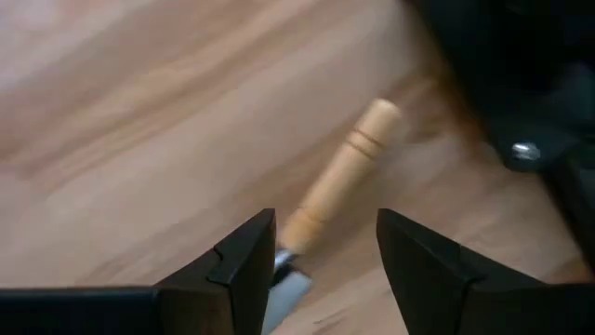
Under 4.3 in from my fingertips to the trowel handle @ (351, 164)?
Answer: Yes.
